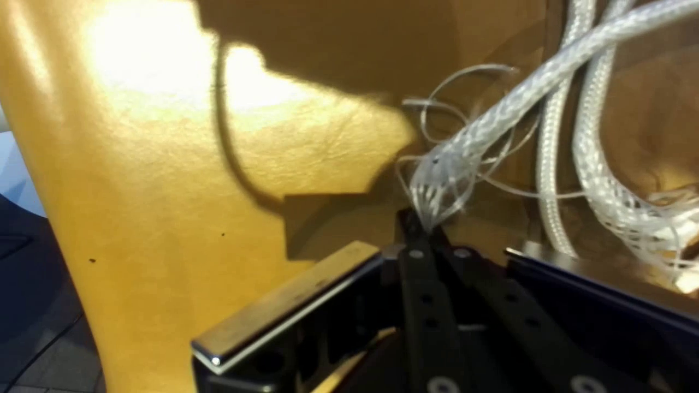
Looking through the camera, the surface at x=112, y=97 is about 6.2 inches away.
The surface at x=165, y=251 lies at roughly 6.9 inches from the camera.
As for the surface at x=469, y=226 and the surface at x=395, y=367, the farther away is the surface at x=469, y=226.
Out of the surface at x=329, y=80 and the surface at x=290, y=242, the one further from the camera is the surface at x=290, y=242.
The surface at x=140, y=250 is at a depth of 7.0 inches.
